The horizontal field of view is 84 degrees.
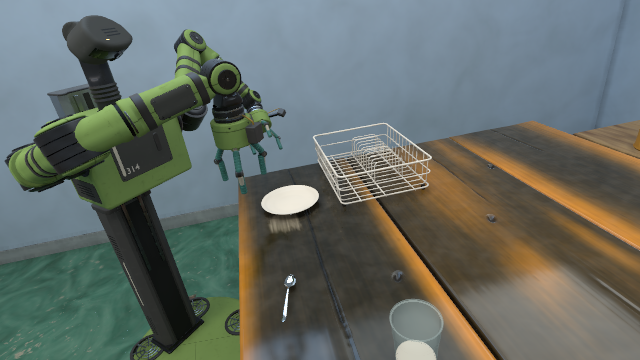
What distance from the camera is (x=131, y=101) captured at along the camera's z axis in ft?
1.968

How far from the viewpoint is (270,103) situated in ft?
7.903

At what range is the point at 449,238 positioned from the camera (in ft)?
3.153

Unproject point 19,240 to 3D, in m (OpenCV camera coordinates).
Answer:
(-2.068, 0.416, 2.443)

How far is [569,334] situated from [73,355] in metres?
2.027

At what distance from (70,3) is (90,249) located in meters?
1.588

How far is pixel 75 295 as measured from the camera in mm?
2092

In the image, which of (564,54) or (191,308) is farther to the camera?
(564,54)

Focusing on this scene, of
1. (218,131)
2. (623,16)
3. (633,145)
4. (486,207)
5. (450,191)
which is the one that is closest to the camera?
(218,131)

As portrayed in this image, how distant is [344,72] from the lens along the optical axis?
242.6cm

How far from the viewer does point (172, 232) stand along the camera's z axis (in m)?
2.589

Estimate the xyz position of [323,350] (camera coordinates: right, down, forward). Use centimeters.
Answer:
(0.7, 33.6, 69.8)

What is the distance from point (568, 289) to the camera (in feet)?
2.498

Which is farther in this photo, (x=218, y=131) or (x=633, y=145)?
(x=633, y=145)

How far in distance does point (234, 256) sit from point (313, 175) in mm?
1105

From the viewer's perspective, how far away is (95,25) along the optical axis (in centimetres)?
82.3

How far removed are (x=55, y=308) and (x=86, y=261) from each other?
424mm

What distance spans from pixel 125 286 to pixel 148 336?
81.6 centimetres

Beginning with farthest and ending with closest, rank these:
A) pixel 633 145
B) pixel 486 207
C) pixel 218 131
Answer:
pixel 633 145, pixel 486 207, pixel 218 131

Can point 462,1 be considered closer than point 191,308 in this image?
No

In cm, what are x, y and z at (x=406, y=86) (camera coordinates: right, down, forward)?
(62.4, -67.5, 256.2)

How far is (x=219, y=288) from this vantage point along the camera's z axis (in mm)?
2001

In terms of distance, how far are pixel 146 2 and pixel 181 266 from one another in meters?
1.570
